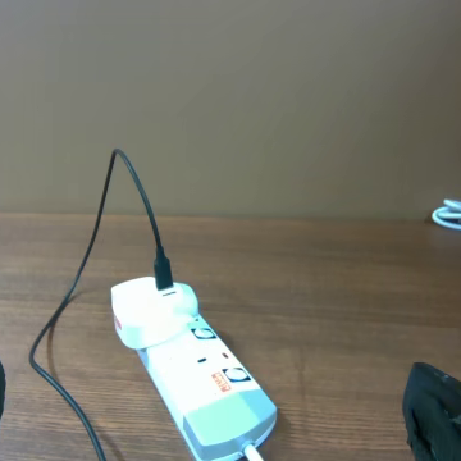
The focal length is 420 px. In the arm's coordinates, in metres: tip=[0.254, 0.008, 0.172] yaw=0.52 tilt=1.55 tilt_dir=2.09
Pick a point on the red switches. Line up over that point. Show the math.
Red switches: at (238, 374)
Where the gripper would land: below the image
Offset right in the image ≈ 0.026 m
Offset up in the image ≈ 0.168 m
Image right, in the arm's axes = (cos(yaw), sin(yaw)) = (cos(0.52), sin(0.52)) = (0.868, 0.497)
Image up, in the arm's axes = (-sin(yaw), cos(yaw)) = (-0.497, 0.868)
Move = offset right × image right + offset up × image up = 0.026 × (0.868, 0.497) + 0.168 × (-0.497, 0.868) = (-0.061, 0.159) m
New position = tip + move = (0.254, 0.008) + (-0.061, 0.159) = (0.193, 0.167) m
Length of the move = √((-0.061)² + 0.159²) = 0.170 m
Lined up before moving (within 0.02 m)? 0.170 ≥ 0.02, so no
